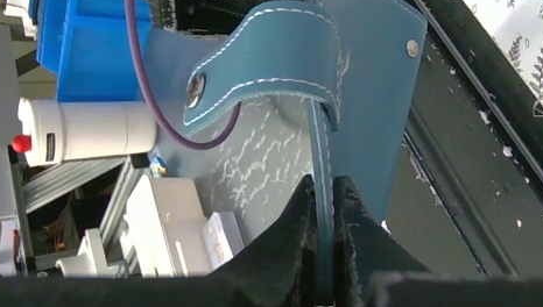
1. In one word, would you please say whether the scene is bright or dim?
Bright
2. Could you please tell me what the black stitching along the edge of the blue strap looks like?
The stitching on the blue strap is actually white rather than black, and it runs in a dashed line along the edge.
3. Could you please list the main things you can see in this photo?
There is a blue stitched leather-like item with metal snaps, a dark gripper, a purple cord, a blue plastic bin, a white container with a red tip, and some white boxes.
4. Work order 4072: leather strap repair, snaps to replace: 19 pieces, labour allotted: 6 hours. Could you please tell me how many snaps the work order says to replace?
19 pieces
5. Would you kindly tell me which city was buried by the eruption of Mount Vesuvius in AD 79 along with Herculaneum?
Pompeii
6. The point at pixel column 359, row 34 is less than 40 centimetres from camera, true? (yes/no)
Yes
